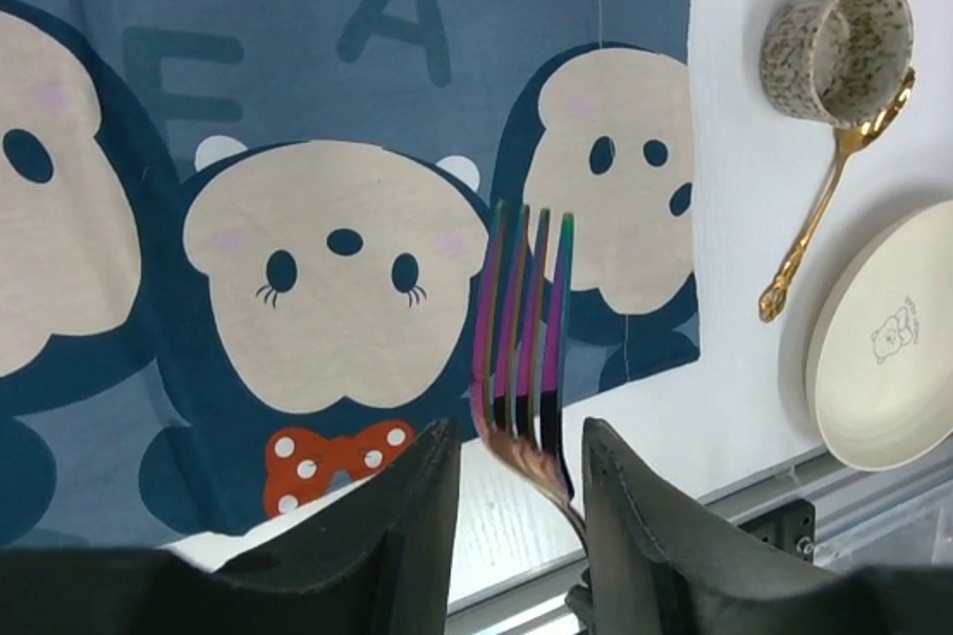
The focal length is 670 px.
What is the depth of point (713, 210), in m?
0.386
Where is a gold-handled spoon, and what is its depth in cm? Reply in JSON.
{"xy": [852, 141], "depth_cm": 40.5}
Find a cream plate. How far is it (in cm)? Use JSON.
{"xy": [921, 315], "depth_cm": 48.8}
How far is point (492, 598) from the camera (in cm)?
42.4
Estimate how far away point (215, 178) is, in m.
0.277
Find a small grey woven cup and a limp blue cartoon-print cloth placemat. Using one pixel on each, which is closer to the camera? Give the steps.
Small grey woven cup: pixel (836, 47), depth: about 37.6 cm
Limp blue cartoon-print cloth placemat: pixel (239, 150), depth: about 27.7 cm
Depths: 27.7 < 37.6
Closer to the camera: limp blue cartoon-print cloth placemat
